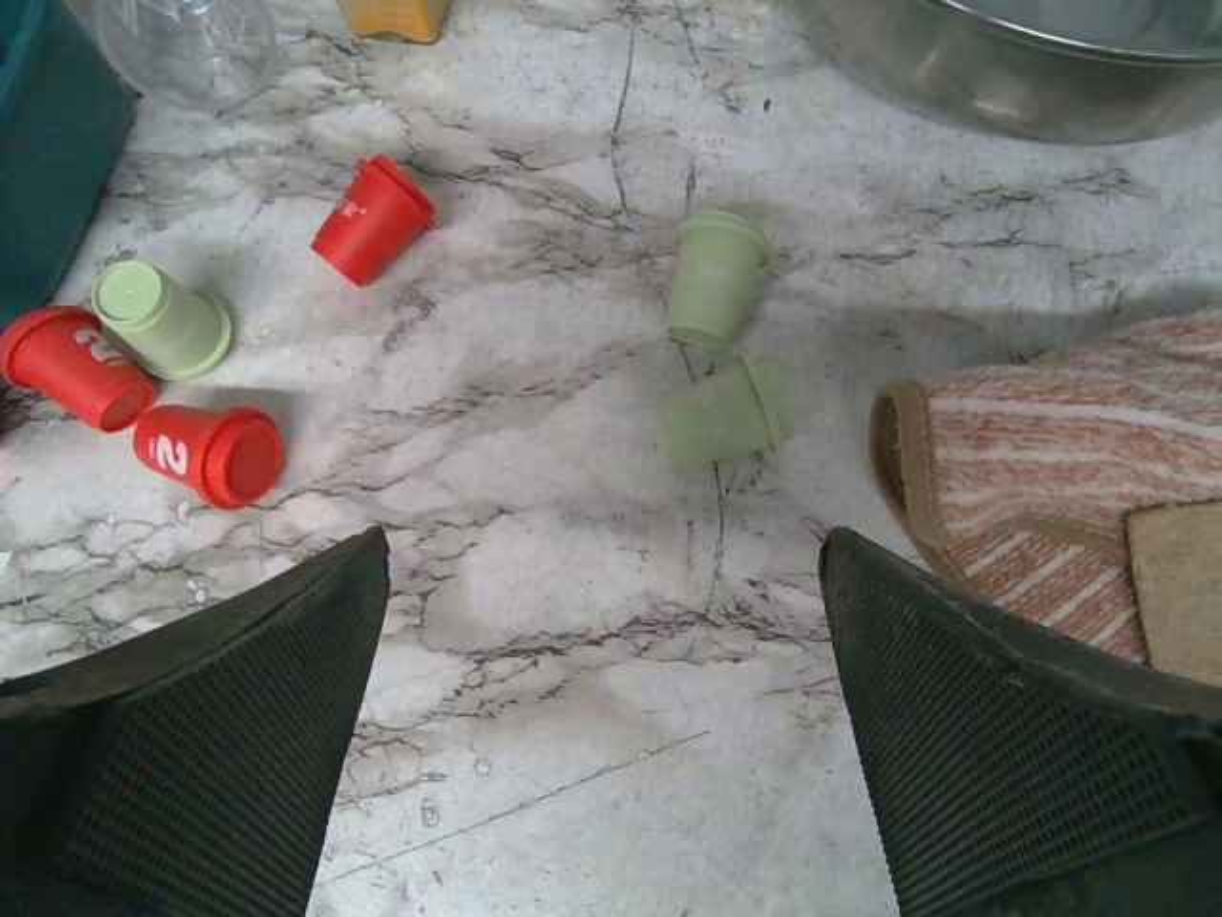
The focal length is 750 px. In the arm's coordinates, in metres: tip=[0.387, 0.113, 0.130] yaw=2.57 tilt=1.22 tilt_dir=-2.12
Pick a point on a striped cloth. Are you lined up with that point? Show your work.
Striped cloth: pixel (1012, 469)
Where the gripper would land if it went straight down: (615, 629)
Error right in the picture ≈ 0.114 m
Error up in the picture ≈ 0.035 m
Picture right, in the arm's axes = (cos(yaw), sin(yaw)) = (cos(2.57), sin(2.57)) = (-0.841, 0.541)
Picture up, in the arm's axes = (-sin(yaw), cos(yaw)) = (-0.541, -0.841)
Move = error right · picture right + error up · picture up = 0.114 · (-0.841, 0.541) + 0.035 · (-0.541, -0.841) = (-0.115, 0.032) m
New position = tip + move = (0.387, 0.113) + (-0.115, 0.032) = (0.272, 0.145) m
Length of the move = √((-0.115)² + 0.032²) = 0.119 m
Lined up (within 0.02 m)? 0.119 ≥ 0.02, so no
